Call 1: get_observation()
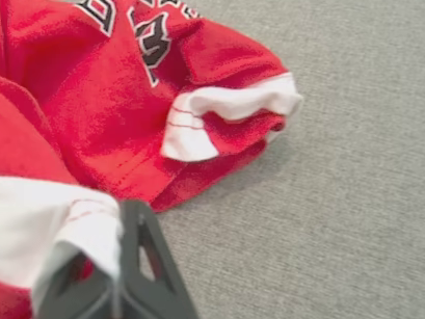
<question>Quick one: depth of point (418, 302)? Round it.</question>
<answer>19 centimetres</answer>
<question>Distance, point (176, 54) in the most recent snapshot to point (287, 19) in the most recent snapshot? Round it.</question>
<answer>12 centimetres</answer>
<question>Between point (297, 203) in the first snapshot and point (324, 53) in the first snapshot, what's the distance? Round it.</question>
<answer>10 centimetres</answer>
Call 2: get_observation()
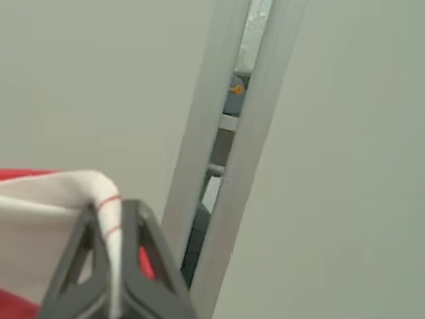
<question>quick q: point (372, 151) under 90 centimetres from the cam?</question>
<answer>yes</answer>
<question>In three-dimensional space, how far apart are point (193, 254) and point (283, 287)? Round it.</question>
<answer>8 centimetres</answer>
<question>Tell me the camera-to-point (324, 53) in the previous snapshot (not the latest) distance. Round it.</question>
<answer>28 centimetres</answer>
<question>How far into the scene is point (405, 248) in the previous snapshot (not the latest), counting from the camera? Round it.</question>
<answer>20 centimetres</answer>
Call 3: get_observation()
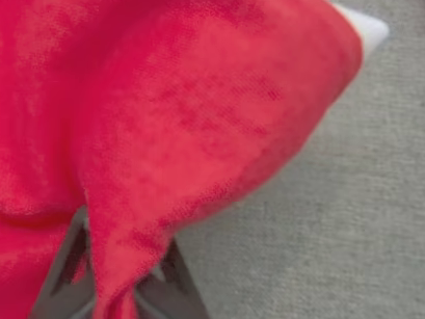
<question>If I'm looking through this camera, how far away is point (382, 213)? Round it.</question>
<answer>15 centimetres</answer>
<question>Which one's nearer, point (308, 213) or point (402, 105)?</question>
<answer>point (308, 213)</answer>
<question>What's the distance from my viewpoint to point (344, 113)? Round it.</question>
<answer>16 centimetres</answer>
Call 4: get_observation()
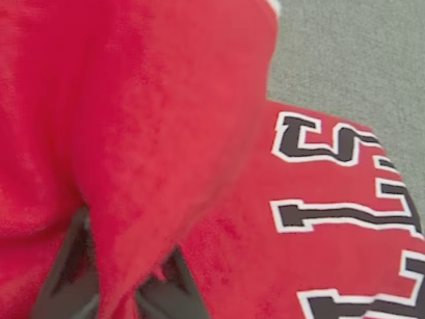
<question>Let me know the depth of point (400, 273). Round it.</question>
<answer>18 centimetres</answer>
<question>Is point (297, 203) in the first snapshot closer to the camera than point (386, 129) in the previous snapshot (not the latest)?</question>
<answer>no</answer>
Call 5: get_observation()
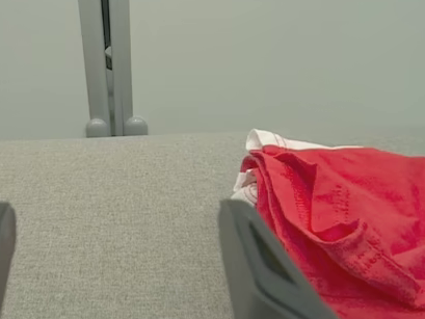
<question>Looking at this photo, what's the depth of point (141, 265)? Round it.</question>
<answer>33 centimetres</answer>
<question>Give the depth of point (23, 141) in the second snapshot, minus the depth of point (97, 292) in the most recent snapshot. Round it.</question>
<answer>14 centimetres</answer>
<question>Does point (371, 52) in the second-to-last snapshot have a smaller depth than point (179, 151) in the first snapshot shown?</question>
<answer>no</answer>
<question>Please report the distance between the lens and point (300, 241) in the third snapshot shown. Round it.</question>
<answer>14 centimetres</answer>
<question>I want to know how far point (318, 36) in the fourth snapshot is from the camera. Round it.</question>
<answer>27 centimetres</answer>
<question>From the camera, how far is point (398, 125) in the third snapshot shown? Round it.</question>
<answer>16 centimetres</answer>
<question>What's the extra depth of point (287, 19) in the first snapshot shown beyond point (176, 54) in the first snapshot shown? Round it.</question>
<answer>10 centimetres</answer>
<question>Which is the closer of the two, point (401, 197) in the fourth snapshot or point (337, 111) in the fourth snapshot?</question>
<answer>point (401, 197) in the fourth snapshot</answer>
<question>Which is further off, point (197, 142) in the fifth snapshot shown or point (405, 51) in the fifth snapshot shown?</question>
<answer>point (405, 51) in the fifth snapshot shown</answer>
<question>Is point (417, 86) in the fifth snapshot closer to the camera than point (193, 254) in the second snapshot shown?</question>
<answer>no</answer>
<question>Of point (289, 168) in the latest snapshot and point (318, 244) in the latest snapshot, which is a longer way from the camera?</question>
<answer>point (289, 168) in the latest snapshot</answer>
